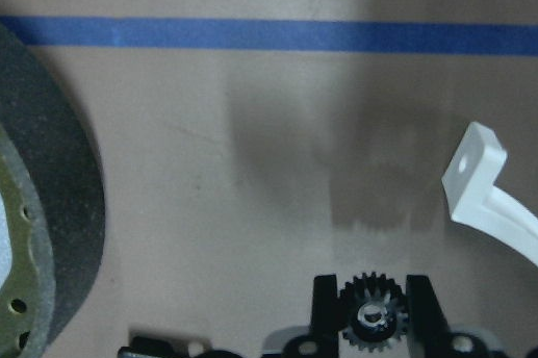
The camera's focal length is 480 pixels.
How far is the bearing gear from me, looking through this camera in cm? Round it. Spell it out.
Fourteen centimetres.

